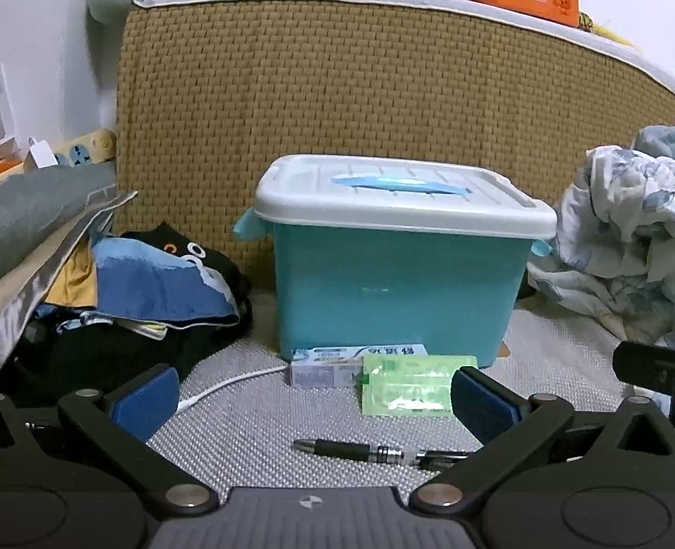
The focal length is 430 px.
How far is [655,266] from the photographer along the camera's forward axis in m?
0.378

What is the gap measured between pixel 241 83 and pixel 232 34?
0.075 metres

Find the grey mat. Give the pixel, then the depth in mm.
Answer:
(263, 433), 303 mm

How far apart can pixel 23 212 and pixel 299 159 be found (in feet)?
0.967

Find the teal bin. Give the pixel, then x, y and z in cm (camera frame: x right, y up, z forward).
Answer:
[396,282], at (5.0, -0.7, 36.3)

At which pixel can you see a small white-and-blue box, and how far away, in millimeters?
(326, 369), 361 millimeters

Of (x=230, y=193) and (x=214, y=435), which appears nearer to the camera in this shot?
(x=214, y=435)

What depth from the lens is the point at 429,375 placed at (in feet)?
1.159

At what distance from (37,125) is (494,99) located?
2.336 feet

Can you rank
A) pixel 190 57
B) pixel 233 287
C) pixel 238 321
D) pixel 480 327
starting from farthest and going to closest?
pixel 190 57, pixel 233 287, pixel 238 321, pixel 480 327

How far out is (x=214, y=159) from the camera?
56.2cm

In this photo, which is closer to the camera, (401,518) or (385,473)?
(401,518)

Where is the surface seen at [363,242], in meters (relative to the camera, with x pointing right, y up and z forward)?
(0.021, 0.026, 0.345)

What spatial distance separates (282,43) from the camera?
0.529 meters

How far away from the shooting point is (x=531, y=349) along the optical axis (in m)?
0.444

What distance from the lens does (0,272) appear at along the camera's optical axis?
0.293 meters

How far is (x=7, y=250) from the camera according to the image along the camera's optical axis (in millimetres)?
303

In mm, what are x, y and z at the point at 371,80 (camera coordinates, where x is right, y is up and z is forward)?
(49, 267, 552)

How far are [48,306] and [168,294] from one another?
0.129m

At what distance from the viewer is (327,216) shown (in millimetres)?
316
